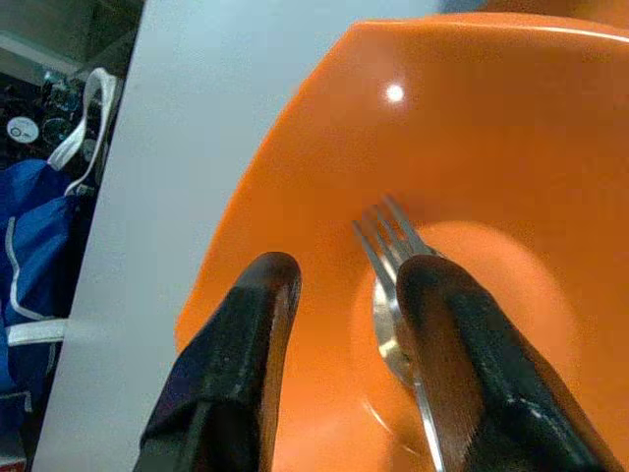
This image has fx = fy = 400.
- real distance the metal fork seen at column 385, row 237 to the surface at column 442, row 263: 5.1 cm.
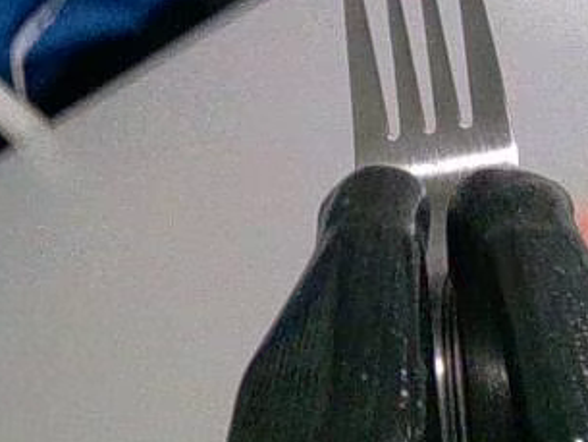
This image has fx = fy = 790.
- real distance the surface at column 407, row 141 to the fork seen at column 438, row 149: 0.5 cm.
